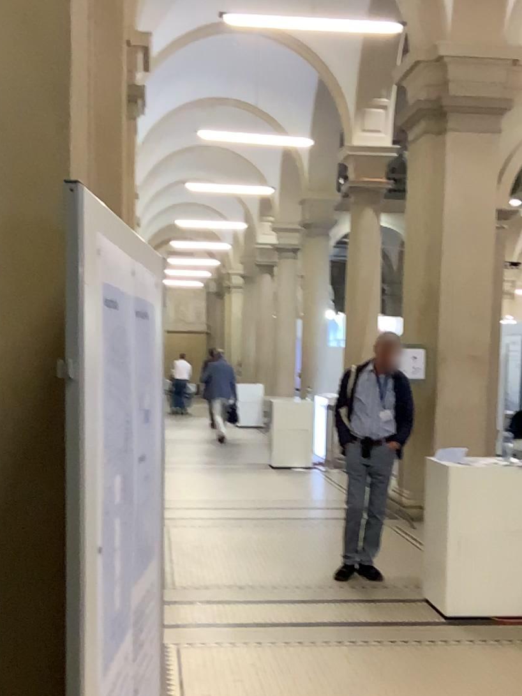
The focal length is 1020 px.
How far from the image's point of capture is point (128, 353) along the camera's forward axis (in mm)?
2171

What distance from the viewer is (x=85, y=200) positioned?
74.5 inches

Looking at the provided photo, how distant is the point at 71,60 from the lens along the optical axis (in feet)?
7.16

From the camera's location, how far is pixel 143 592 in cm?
240

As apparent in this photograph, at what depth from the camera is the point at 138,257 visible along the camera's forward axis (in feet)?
7.19

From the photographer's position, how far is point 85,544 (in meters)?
1.76

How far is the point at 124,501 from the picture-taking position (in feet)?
7.26

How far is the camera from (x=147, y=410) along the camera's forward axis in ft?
7.75
